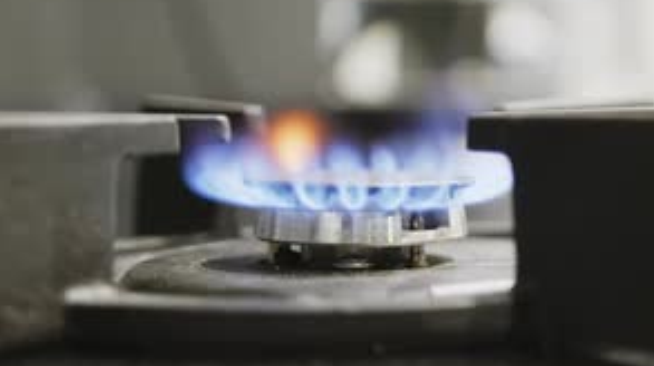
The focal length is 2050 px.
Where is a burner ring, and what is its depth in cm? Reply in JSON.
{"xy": [360, 226], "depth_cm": 51.0}
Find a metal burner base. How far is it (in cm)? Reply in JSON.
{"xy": [297, 300], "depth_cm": 46.1}
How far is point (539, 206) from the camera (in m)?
0.457
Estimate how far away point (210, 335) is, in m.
0.450
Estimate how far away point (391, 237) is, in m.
0.511
